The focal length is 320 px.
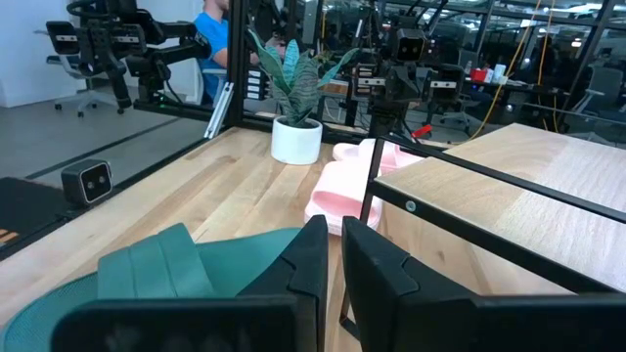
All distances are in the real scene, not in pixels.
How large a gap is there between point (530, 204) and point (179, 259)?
266 millimetres

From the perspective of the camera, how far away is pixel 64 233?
1.162 ft

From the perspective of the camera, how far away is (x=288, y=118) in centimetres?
62.7

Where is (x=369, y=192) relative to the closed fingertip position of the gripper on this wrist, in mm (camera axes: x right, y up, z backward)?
(33, 4, -129)

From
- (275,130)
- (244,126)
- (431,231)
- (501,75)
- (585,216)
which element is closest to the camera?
(585,216)

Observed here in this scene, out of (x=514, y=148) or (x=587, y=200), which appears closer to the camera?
(x=587, y=200)

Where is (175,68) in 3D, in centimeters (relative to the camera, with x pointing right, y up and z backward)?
(-38.6, 29.7, -90.6)

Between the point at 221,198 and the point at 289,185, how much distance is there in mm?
117

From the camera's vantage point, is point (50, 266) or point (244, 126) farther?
point (244, 126)

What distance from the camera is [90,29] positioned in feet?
2.141

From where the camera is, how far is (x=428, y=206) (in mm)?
210

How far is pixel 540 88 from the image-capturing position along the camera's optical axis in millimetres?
3612

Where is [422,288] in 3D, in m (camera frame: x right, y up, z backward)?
(0.022, -0.022, -0.062)

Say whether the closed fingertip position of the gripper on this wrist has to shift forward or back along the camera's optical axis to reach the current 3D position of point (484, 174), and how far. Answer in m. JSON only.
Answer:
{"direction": "forward", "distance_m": 0.152}

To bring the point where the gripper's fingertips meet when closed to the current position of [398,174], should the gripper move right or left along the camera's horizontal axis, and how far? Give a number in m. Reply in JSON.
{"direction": "right", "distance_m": 0.057}

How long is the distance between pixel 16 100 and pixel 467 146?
12.618 ft

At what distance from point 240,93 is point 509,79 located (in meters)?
3.778

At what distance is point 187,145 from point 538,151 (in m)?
0.589

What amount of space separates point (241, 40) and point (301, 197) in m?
0.435

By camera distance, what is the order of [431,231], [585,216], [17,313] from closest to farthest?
[585,216] → [17,313] → [431,231]

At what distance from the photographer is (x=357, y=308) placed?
0.087 meters

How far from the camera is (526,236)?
0.605 ft

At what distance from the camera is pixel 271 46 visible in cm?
61.8

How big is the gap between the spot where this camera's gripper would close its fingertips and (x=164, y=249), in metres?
0.210

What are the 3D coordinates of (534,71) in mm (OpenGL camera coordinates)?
(2514, 1139, -3553)

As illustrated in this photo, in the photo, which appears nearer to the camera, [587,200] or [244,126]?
[587,200]

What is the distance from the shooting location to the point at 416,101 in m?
0.527
